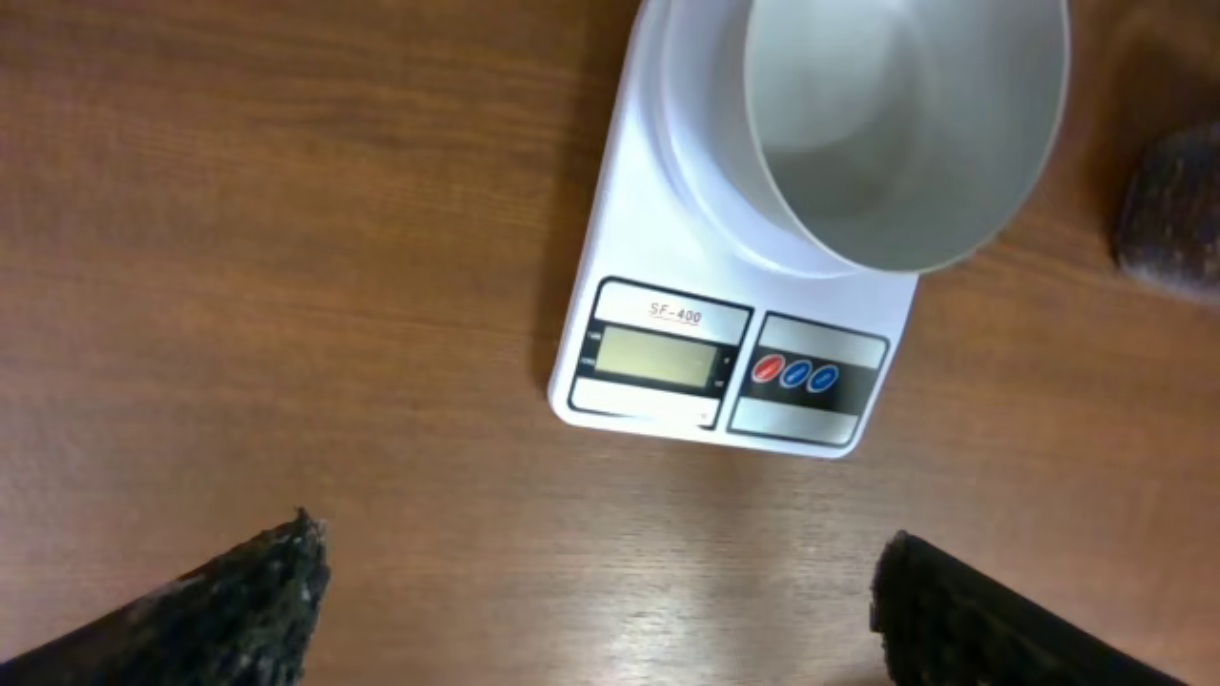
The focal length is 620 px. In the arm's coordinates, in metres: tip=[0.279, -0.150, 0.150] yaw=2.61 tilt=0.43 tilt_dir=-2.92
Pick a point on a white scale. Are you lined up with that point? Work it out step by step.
White scale: pixel (731, 336)
Going straight down, the gripper lands at: (478, 363)
Error right in the image ~ 0.101 m
Error up in the image ~ 0.010 m
Image right, in the arm's axes = (cos(yaw), sin(yaw)) = (cos(2.61), sin(2.61)) = (-0.862, 0.507)
Image up, in the arm's axes = (-sin(yaw), cos(yaw)) = (-0.507, -0.862)
Move = error right * image right + error up * image up = 0.101 * (-0.862, 0.507) + 0.010 * (-0.507, -0.862) = (-0.092, 0.043) m
Goal = tip + move = (0.279, -0.150) + (-0.092, 0.043) = (0.187, -0.107) m
Distance to move = sqrt((-0.092)**2 + 0.043**2) = 0.102 m
Lined up (within 0.02 m)? 0.102 >= 0.02, so no
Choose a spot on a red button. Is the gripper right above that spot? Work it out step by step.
Red button: pixel (769, 364)
Going straight down, the gripper lands at: (478, 363)
Error right in the image ~ 0.120 m
Error up in the image ~ -0.003 m
Image right, in the arm's axes = (cos(yaw), sin(yaw)) = (cos(2.61), sin(2.61)) = (-0.862, 0.507)
Image up, in the arm's axes = (-sin(yaw), cos(yaw)) = (-0.507, -0.862)
Move = error right * image right + error up * image up = 0.120 * (-0.862, 0.507) + (-0.003) * (-0.507, -0.862) = (-0.102, 0.063) m
Goal = tip + move = (0.279, -0.150) + (-0.102, 0.063) = (0.177, -0.087) m
Distance to move = sqrt((-0.102)**2 + 0.063**2) = 0.120 m
Lined up (within 0.02 m)? 0.120 >= 0.02, so no
